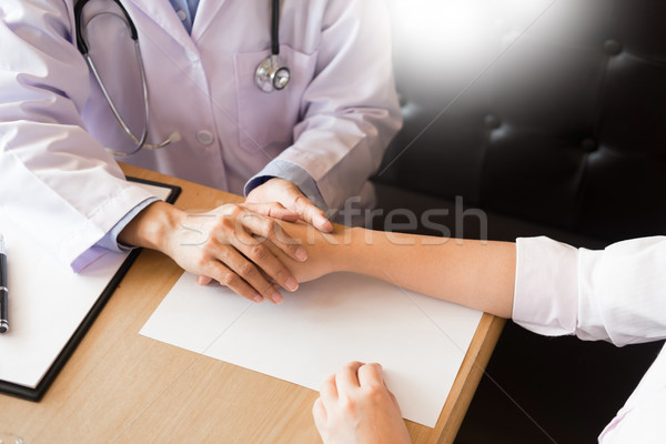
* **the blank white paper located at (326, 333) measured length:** 27.7 centimetres
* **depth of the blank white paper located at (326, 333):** 84.9 centimetres
